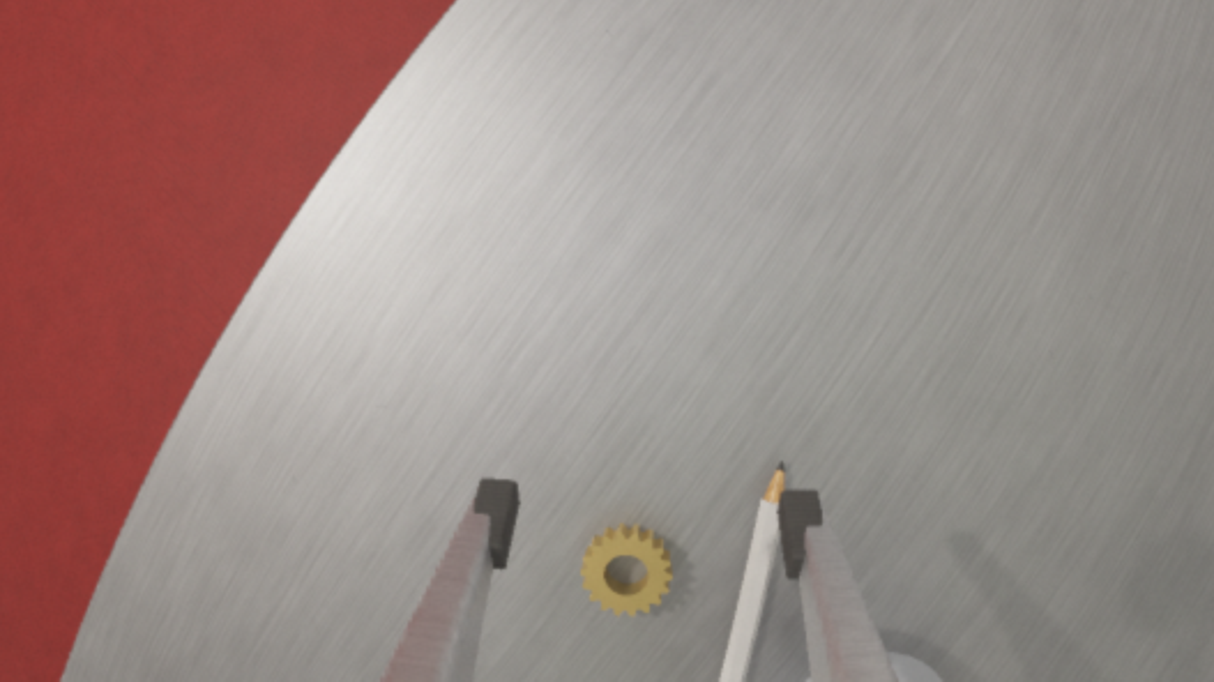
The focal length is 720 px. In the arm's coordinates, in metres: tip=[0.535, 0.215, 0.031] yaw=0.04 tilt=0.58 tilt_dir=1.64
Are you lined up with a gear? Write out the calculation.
Gear: at (627, 590)
Going straight down, the gripper lands at: (655, 428)
Offset right in the image ≈ -0.008 m
Offset up in the image ≈ -0.058 m
Image right, in the arm's axes = (cos(yaw), sin(yaw)) = (cos(0.04), sin(0.04)) = (0.999, 0.040)
Image up, in the arm's axes = (-sin(yaw), cos(yaw)) = (-0.040, 0.999)
Move = offset right · image right + offset up · image up = -0.008 · (0.999, 0.040) + (-0.058) · (-0.040, 0.999) = (-0.006, -0.058) m
Target = tip + move = (0.535, 0.215) + (-0.006, -0.058) = (0.529, 0.157) m
Distance to move = √((-0.006)² + (-0.058)²) = 0.058 m
Lined up (within 0.02 m)? 0.058 ≥ 0.02, so no
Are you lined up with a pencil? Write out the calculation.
Pencil: at (754, 584)
Going straight down, the gripper lands at: (655, 428)
Offset right in the image ≈ 0.036 m
Offset up in the image ≈ -0.053 m
Image right, in the arm's axes = (cos(yaw), sin(yaw)) = (cos(0.04), sin(0.04)) = (0.999, 0.040)
Image up, in the arm's axes = (-sin(yaw), cos(yaw)) = (-0.040, 0.999)
Move = offset right · image right + offset up · image up = 0.036 · (0.999, 0.040) + (-0.053) · (-0.040, 0.999) = (0.038, -0.052) m
Target = tip + move = (0.535, 0.215) + (0.038, -0.052) = (0.573, 0.163) m
Distance to move = √(0.038² + (-0.052)²) = 0.064 m
Lined up (within 0.02 m)? 0.064 ≥ 0.02, so no
